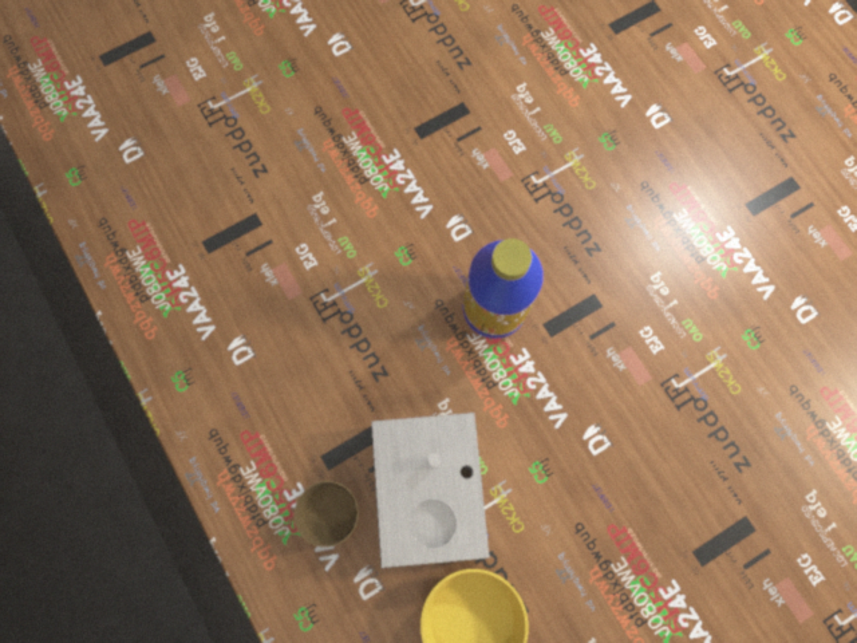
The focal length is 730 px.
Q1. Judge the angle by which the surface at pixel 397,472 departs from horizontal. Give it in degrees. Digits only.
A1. 0

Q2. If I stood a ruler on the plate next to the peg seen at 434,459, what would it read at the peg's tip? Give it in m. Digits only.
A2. 0.02

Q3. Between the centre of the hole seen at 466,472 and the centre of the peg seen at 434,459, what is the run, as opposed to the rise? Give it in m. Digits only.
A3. 0.03

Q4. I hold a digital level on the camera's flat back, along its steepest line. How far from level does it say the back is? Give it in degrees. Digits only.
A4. 15

